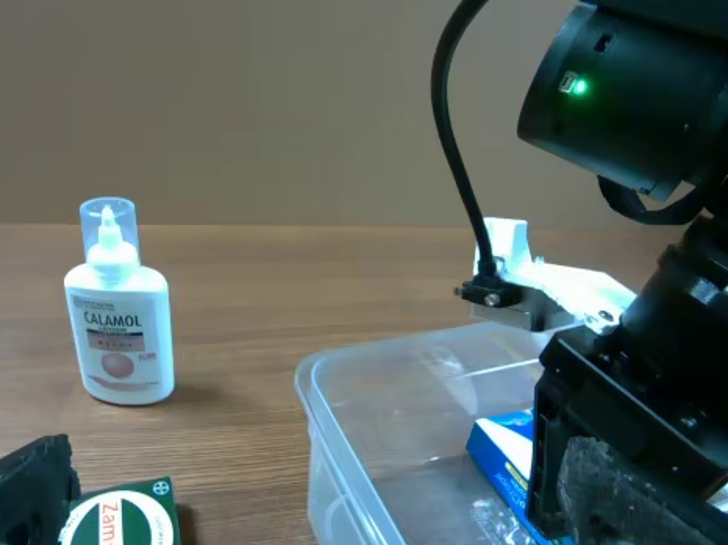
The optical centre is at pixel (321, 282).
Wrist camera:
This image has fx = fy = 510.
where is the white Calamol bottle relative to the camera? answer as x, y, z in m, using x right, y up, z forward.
(-0.118, -0.004, 0.295)

